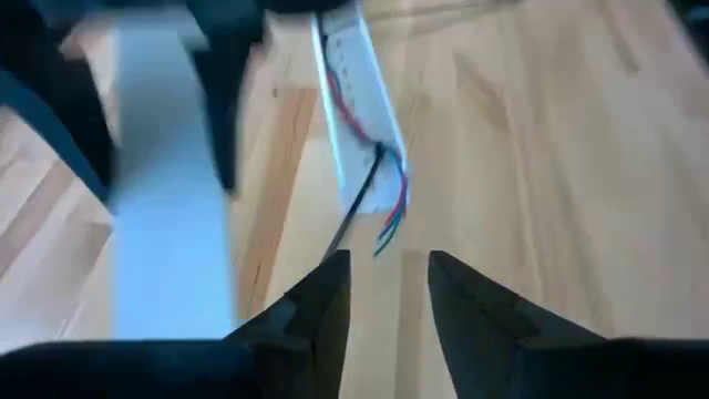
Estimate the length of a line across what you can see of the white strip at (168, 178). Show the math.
Physical size ~ 4.6 cm
Edges: (118, 179), (216, 178)
Size in the image = sqrt((216 - 118)**2 + (179 - 178)**2) = 98 px
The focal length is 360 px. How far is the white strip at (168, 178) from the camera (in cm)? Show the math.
Distance = focal length * physical size / size in the image = 360 * 4.6 / 98 = 16.9 cm
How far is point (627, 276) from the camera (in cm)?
25.4
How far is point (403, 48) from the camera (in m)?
0.395
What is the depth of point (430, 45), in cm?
39.4
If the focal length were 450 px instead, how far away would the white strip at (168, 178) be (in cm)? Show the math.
Distance = focal length * physical size / size in the image = 450 * 4.6 / 98 = 21.1 cm
